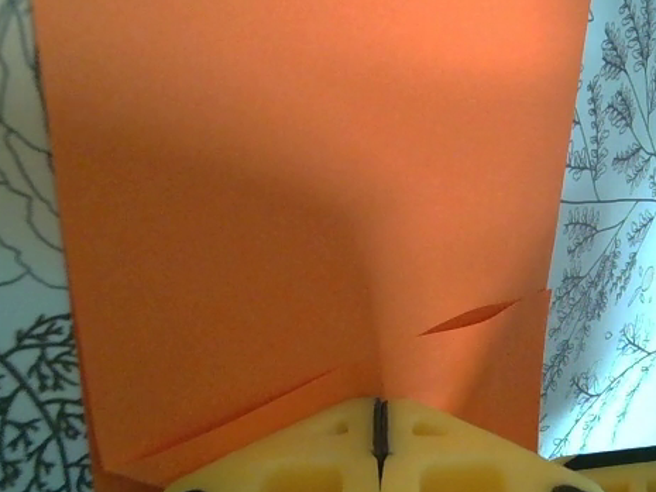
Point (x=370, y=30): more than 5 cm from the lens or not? Yes.
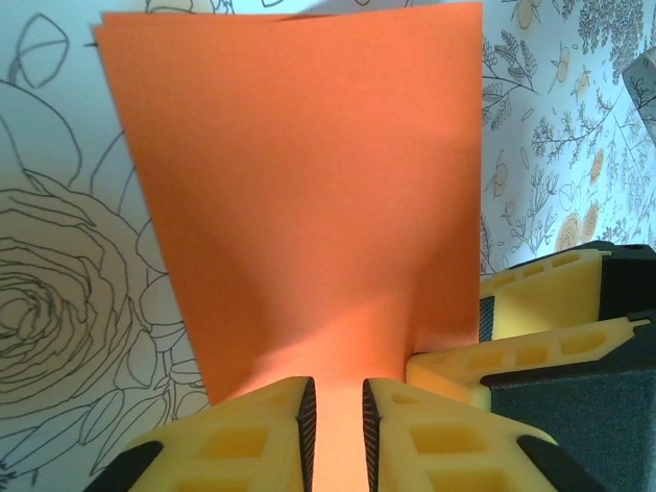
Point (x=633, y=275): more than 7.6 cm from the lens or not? Yes.
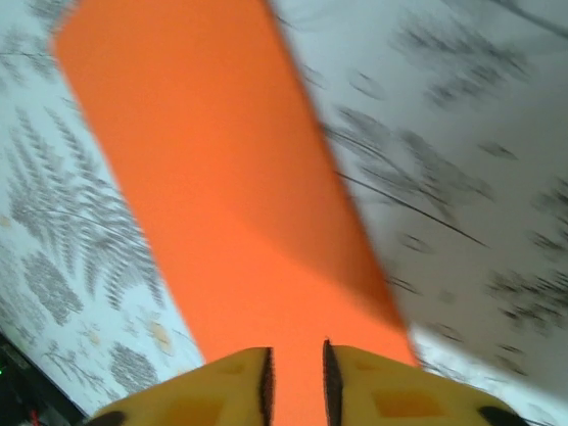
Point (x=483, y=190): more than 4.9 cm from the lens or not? Yes.
